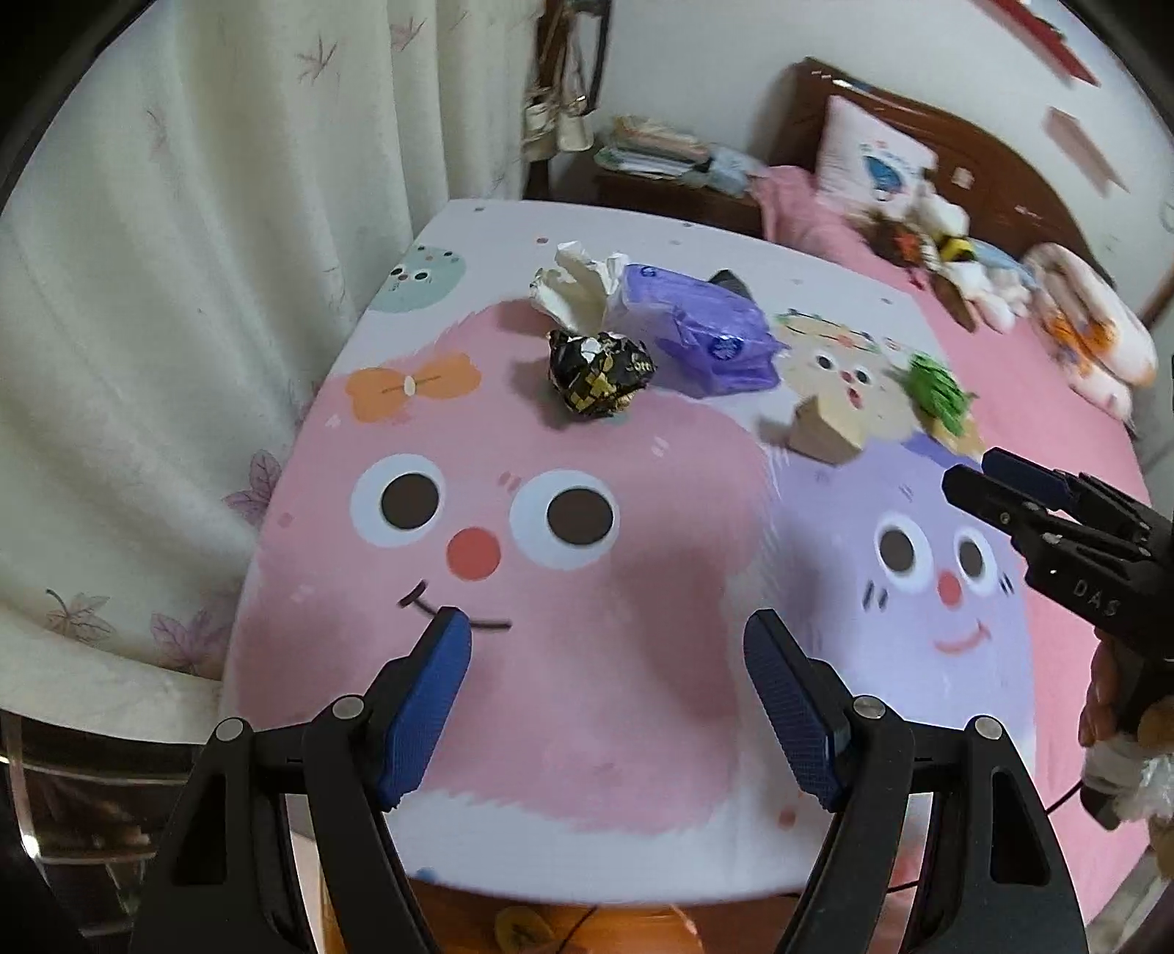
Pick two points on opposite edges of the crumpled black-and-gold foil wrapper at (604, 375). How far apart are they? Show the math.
Real size: about 6.9 cm
Edges: (549, 372), (651, 379)
Apparent size = sqrt((651 - 549)^2 + (379 - 372)^2) = 102 px
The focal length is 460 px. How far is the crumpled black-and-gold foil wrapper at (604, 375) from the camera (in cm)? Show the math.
Depth = focal length * real size / apparent size = 460 * 6.9 / 102 = 31.1 cm
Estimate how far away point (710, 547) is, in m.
0.281
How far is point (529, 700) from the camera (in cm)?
22.8
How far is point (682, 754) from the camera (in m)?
0.221
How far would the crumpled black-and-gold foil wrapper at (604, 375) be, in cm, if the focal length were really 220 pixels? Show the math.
Depth = focal length * real size / apparent size = 220 * 6.9 / 102 = 14.9 cm
